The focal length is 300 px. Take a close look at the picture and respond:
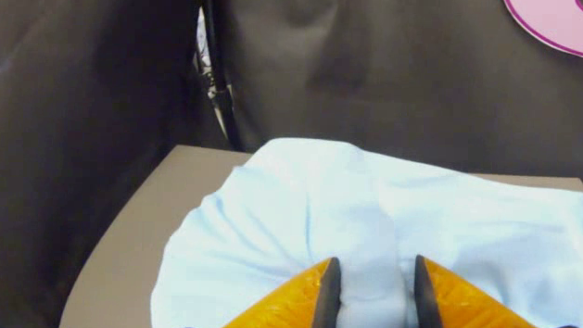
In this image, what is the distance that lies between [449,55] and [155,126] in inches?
13.85

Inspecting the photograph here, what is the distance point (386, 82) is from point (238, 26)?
0.689 feet

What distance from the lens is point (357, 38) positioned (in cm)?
33.4

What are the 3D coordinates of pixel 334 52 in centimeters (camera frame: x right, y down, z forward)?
(4.5, -15.5, 34.5)

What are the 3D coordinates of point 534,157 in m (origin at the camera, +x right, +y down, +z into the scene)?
(0.383, -0.008, 0.373)

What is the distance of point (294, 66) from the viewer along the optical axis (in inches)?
14.03

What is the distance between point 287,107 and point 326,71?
0.07 meters

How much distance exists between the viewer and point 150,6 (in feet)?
0.66

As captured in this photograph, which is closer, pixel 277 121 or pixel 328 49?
pixel 328 49

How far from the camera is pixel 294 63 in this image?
0.35 metres

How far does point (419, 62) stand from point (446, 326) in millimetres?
355

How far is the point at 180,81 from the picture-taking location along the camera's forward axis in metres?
0.30

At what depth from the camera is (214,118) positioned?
39.6 centimetres

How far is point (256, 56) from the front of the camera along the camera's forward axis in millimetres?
351

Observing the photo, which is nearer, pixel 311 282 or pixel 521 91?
pixel 311 282

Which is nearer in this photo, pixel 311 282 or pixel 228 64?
pixel 311 282

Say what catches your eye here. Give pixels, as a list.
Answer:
- pale blue shirt (380,242)
- grey table (105,310)

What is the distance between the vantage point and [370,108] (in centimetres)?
40.8
